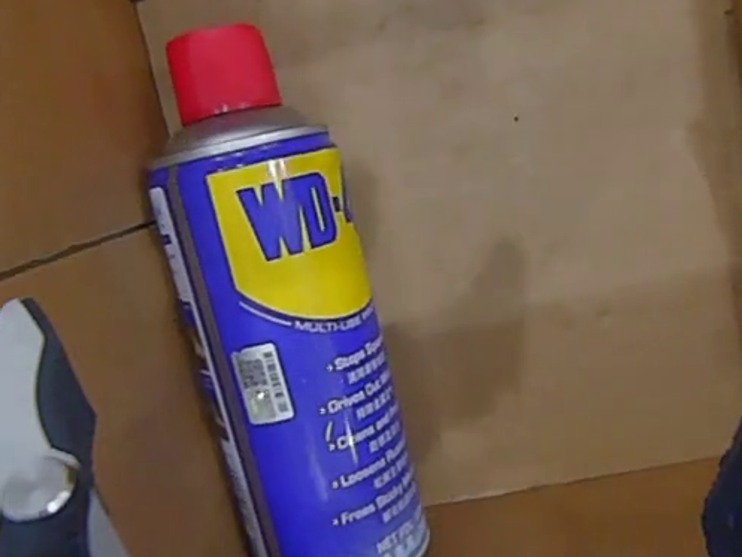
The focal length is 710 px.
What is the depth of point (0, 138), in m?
0.160
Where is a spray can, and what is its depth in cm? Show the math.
Location: (248, 182)
Endpoints: (191, 337), (369, 290)
Size in the image = sqrt((369 - 191)^2 + (337 - 290)^2) = 184 px
Physical size: about 5.9 cm
Distance from the camera = focal length * physical size / size in the image = 710 * 5.9 / 184 = 22.8 cm
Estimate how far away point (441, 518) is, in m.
0.293
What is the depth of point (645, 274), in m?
0.285
